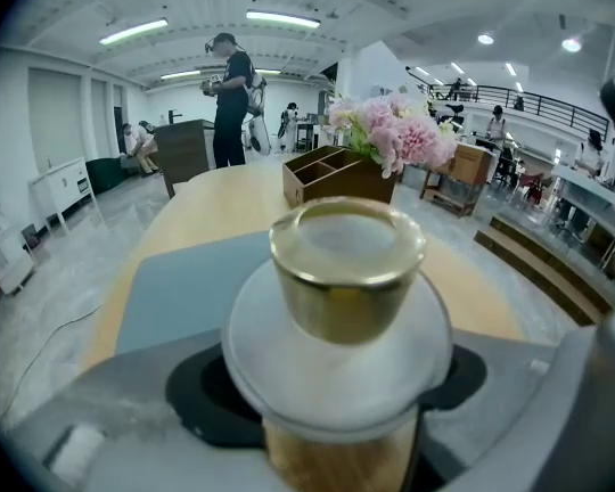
Q: Which is farther from the spot the photo was taken from, pixel (229, 136) or the brown wooden box near (330, 175)?
A: Pixel (229, 136)
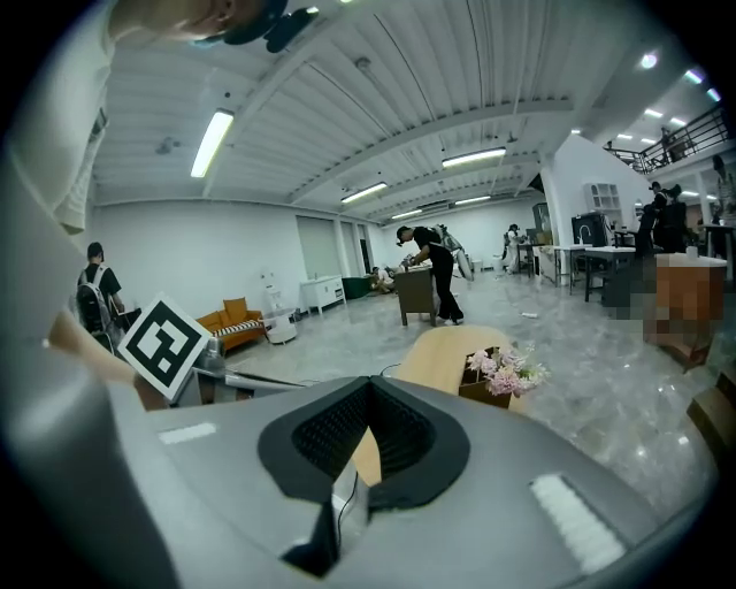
Q: Which is farther from the spot the photo was taken from, the flowers near (507, 371) or pixel (470, 177)?
A: Pixel (470, 177)
